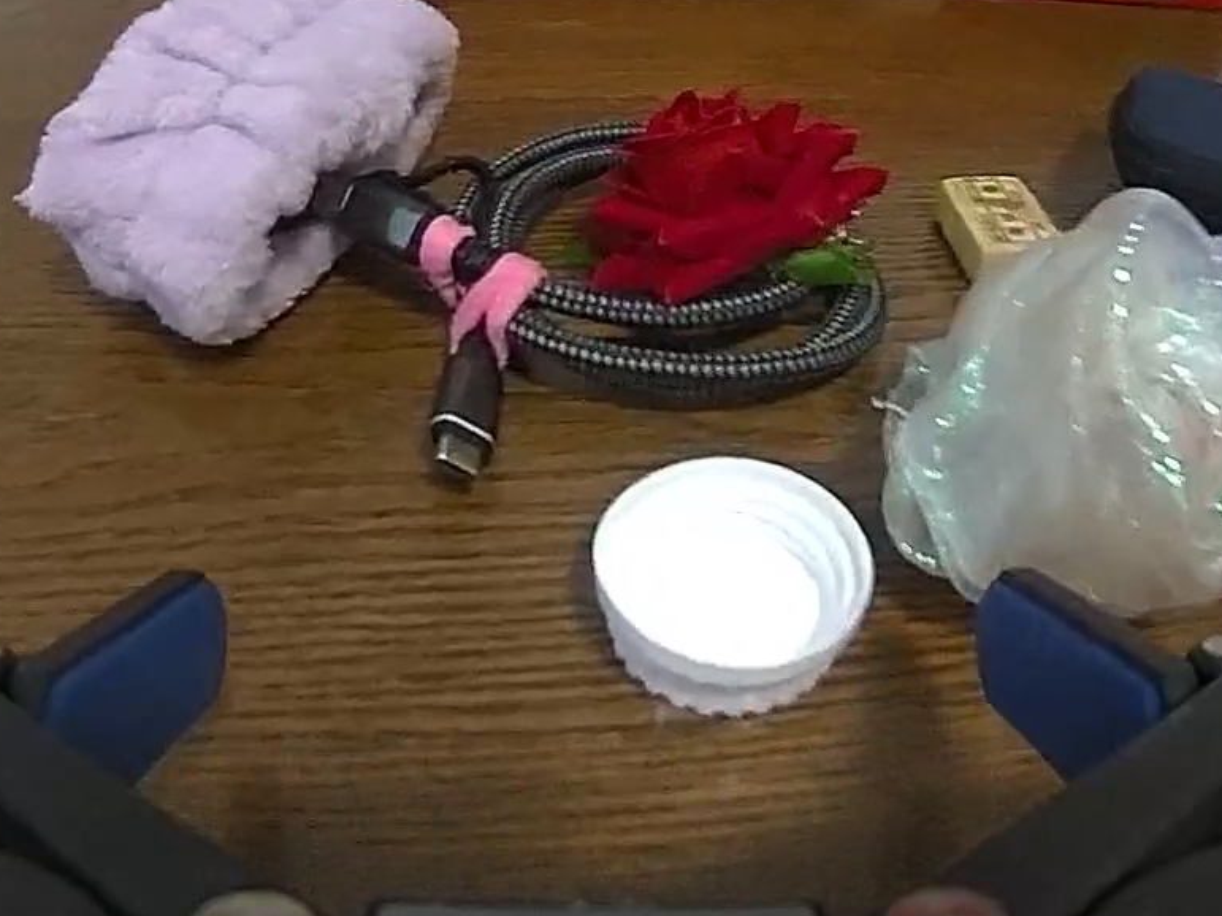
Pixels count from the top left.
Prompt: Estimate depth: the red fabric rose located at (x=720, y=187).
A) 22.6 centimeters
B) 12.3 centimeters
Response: A)

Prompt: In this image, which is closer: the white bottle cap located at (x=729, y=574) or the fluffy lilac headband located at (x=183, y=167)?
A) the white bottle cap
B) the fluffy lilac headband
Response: A)

